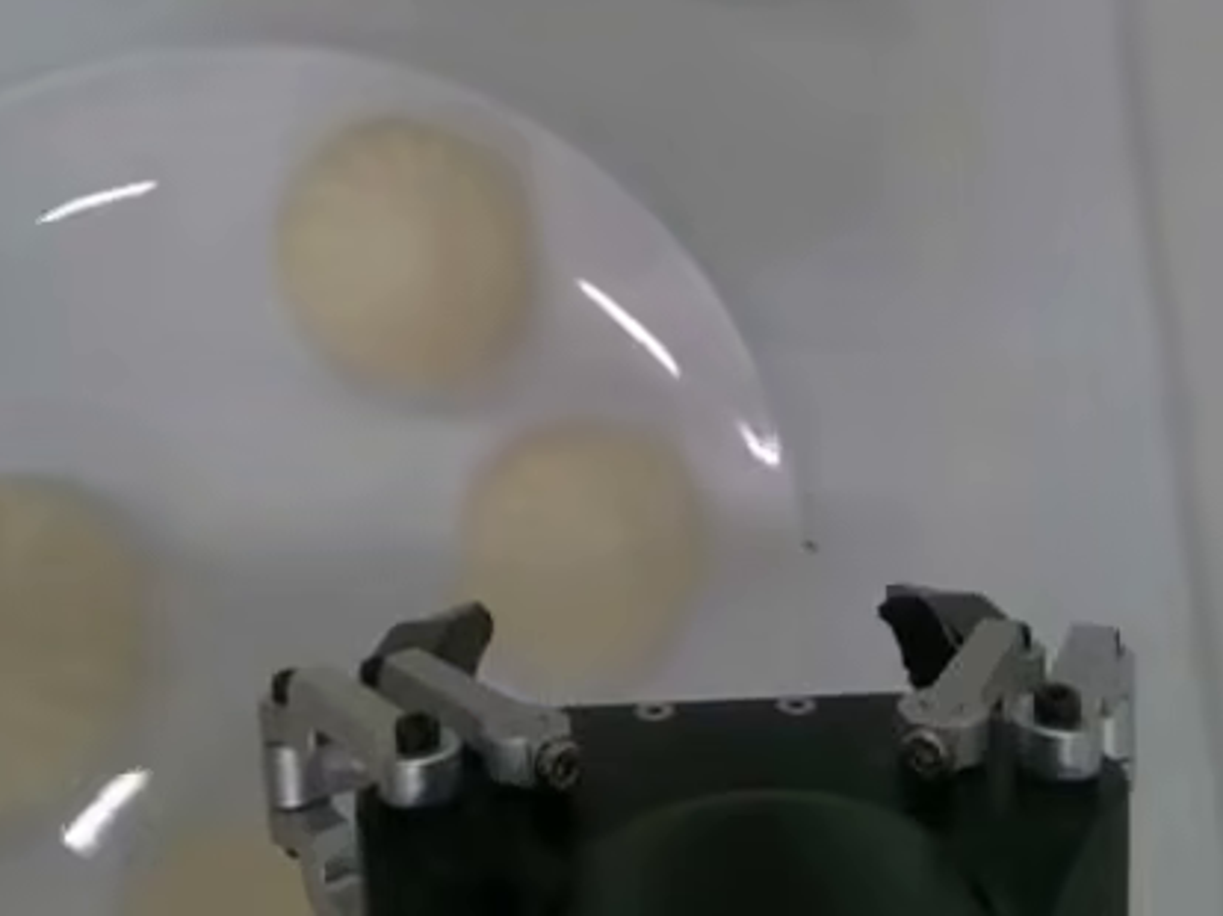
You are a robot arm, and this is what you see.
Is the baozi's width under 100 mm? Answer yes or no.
yes
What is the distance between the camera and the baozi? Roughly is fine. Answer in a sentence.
The camera sees the baozi at a depth of 331 mm.
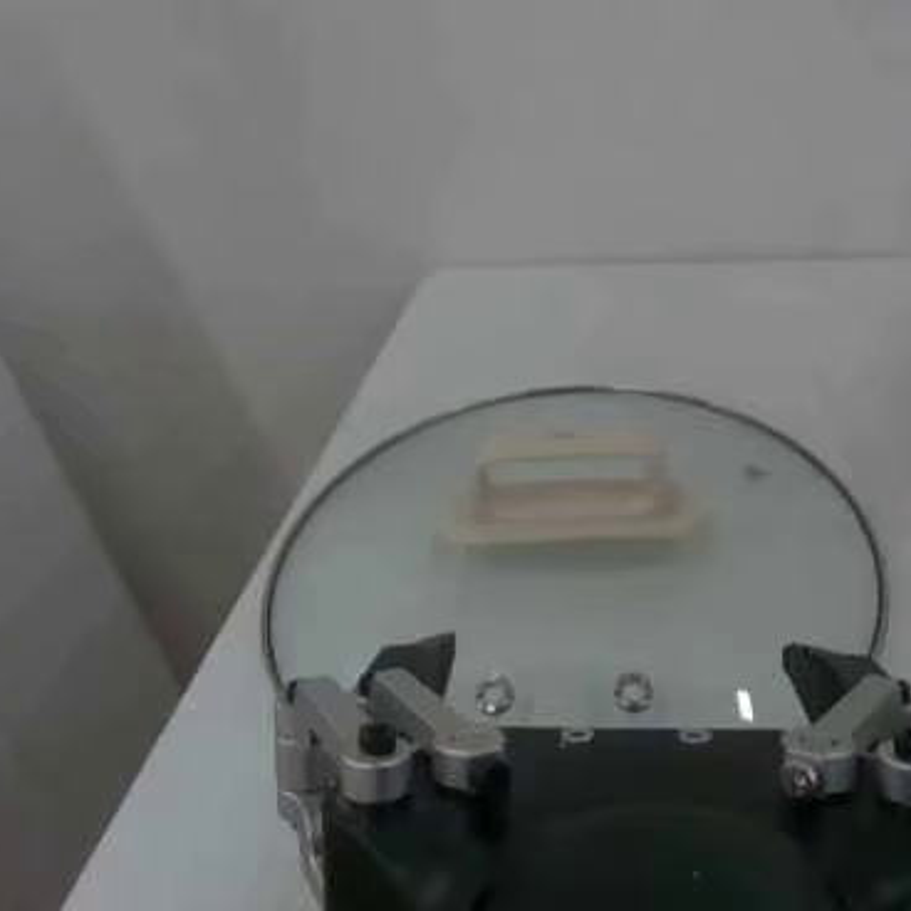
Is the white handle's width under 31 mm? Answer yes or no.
no
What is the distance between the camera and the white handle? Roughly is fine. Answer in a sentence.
The camera sees the white handle at a depth of 362 mm.
